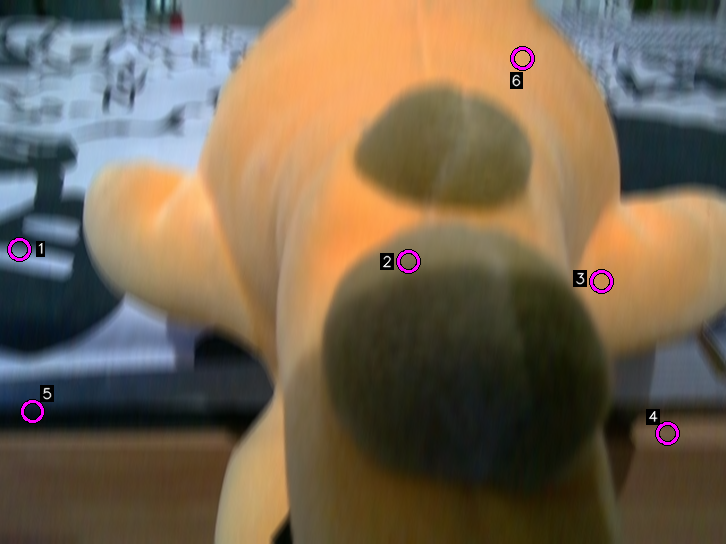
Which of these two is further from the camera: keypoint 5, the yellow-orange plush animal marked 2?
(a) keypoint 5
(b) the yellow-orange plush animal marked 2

(a) keypoint 5

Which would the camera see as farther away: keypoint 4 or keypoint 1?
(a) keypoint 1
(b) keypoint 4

(b) keypoint 4

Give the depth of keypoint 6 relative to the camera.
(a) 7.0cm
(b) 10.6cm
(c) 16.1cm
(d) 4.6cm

(b) 10.6cm

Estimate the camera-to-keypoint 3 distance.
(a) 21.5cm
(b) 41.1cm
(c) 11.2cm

(c) 11.2cm

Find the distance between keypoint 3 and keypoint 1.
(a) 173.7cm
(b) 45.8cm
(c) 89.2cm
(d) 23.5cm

(d) 23.5cm

